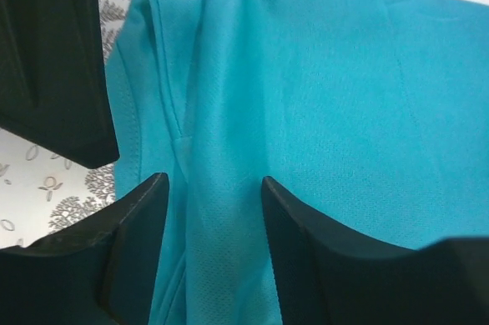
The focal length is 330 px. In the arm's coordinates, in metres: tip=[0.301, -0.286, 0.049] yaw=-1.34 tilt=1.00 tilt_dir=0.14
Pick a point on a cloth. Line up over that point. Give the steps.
Cloth: pixel (244, 81)
Spot straight below the gripper: (212, 181)
Error right in the picture: about 0.017 m
Error up in the picture: about 0.049 m
Picture right, in the arm's axes = (cos(yaw), sin(yaw)) = (cos(-1.34), sin(-1.34)) = (0.229, -0.973)
Picture up, in the arm's axes = (-sin(yaw), cos(yaw)) = (0.973, 0.229)
Move = error right * picture right + error up * picture up = 0.017 * (0.229, -0.973) + 0.049 * (0.973, 0.229) = (0.052, -0.005) m
Target = tip + move = (0.301, -0.286) + (0.052, -0.005) = (0.353, -0.291) m
Distance to move = sqrt(0.052^2 + (-0.005)^2) = 0.052 m
Lined up before moving (within 0.02 m)? 0.052 >= 0.02, so no
